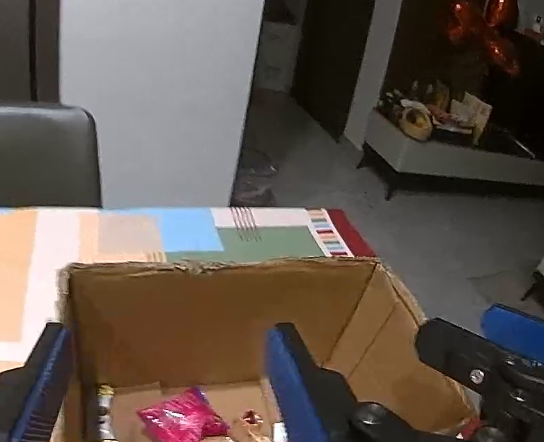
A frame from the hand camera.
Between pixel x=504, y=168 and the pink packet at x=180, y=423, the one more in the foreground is the pink packet at x=180, y=423.
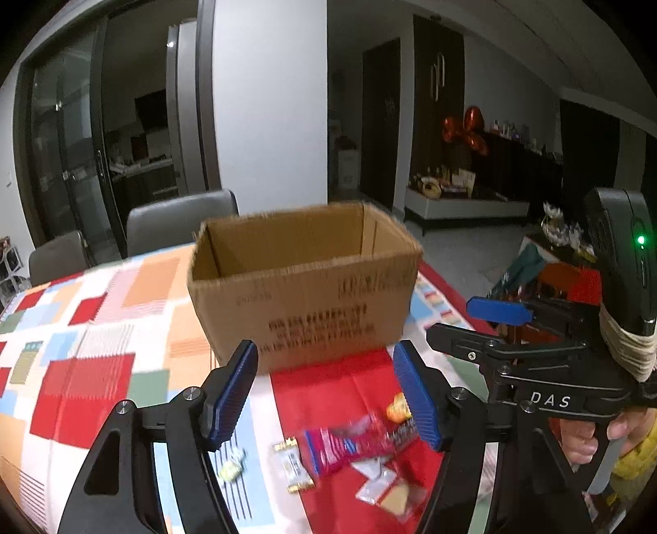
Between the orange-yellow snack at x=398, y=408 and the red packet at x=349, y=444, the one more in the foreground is the red packet.
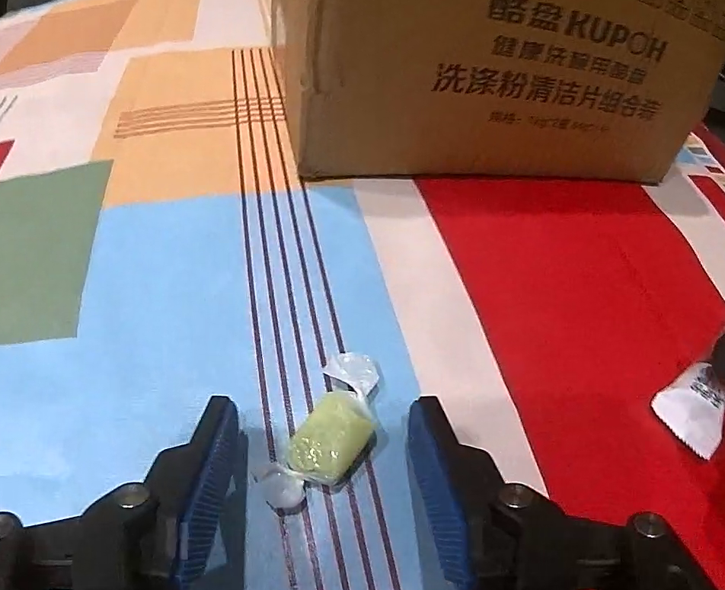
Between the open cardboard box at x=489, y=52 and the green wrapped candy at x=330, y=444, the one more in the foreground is the green wrapped candy.
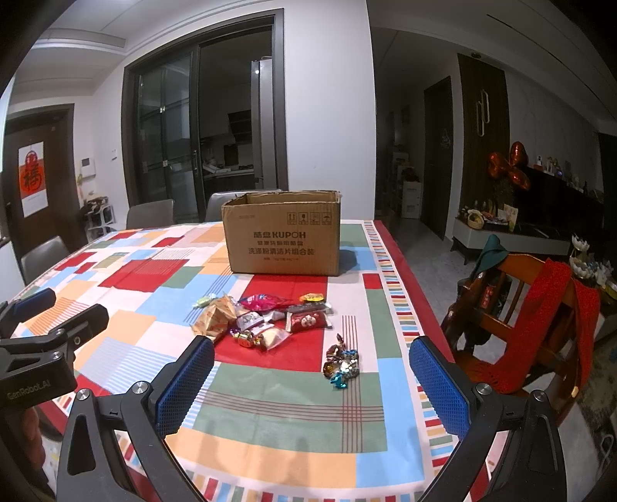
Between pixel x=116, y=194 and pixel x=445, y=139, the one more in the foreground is pixel x=116, y=194.
